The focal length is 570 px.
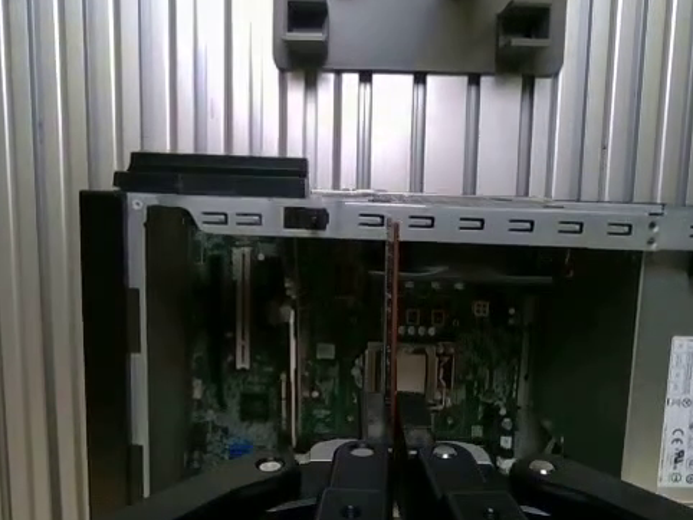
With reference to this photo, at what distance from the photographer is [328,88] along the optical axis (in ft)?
1.334

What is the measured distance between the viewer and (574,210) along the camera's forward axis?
25.5cm

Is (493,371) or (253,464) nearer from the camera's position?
(253,464)

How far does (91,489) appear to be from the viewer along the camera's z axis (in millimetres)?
268

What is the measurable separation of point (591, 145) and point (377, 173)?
15.7 cm

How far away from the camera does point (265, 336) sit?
0.415 metres

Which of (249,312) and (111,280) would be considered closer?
(111,280)

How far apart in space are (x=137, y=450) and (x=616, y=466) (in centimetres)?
23.9

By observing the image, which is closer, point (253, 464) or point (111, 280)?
point (253, 464)

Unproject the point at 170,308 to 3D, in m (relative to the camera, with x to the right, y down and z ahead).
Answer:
(-0.102, 0.028, 0.329)

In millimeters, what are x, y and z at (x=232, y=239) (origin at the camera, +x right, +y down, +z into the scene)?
(-82, -15, 407)

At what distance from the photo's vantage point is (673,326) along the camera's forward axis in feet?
0.895

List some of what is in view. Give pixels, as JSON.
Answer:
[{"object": "stick", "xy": [391, 296]}]

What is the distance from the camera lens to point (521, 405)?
1.426 ft

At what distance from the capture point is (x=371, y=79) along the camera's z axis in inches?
15.99

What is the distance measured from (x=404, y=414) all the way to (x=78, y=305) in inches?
13.86

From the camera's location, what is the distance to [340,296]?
16.35 inches

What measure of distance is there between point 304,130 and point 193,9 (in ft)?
0.375
